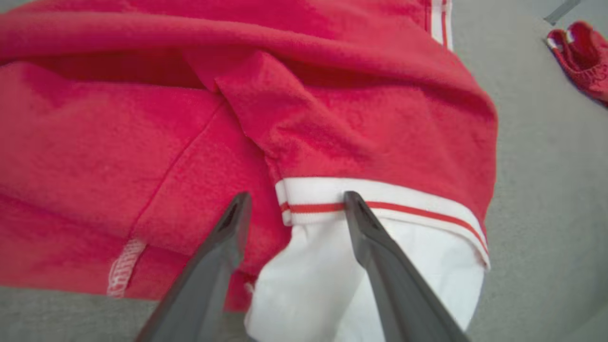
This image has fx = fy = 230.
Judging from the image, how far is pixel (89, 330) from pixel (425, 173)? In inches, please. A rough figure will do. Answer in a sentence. Pixel (89, 330) and pixel (425, 173) sit about 7 inches from each other.
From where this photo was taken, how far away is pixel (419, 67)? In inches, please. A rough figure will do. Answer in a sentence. Seen from the camera, pixel (419, 67) lies at a depth of 6 inches.
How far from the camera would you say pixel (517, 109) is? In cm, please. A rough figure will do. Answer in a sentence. The distance from the camera to pixel (517, 109) is 24 centimetres.
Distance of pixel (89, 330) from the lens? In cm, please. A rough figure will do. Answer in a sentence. Pixel (89, 330) is at a depth of 9 centimetres.
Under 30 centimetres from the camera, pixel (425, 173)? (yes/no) Yes.
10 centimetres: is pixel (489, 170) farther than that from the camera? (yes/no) Yes.
